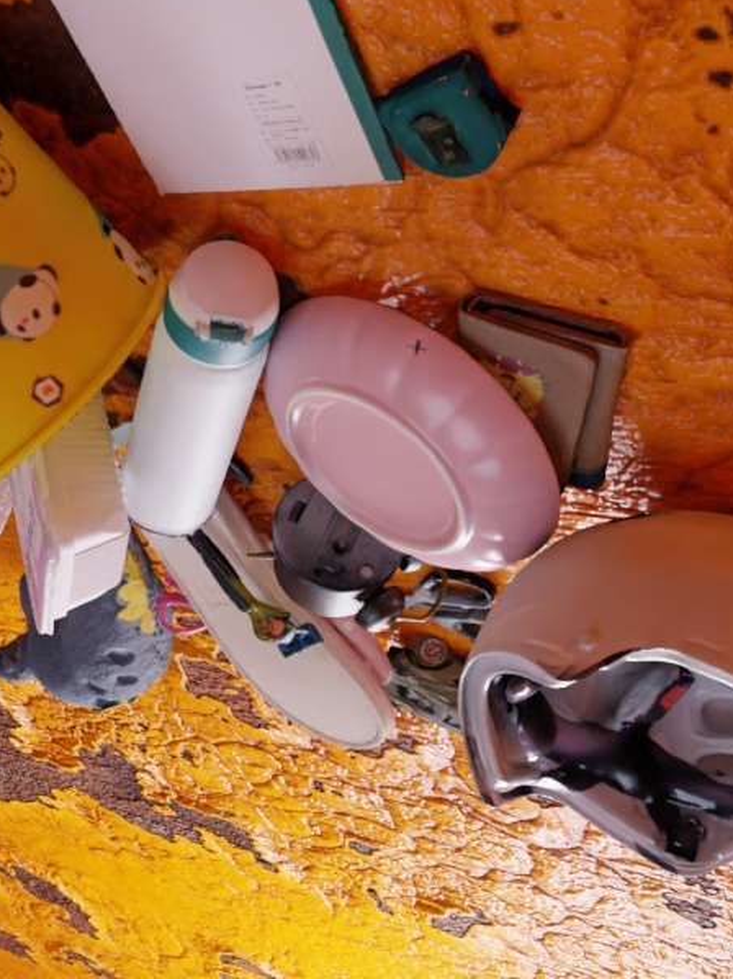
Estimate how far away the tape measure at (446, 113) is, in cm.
67.3
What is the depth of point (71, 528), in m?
0.934
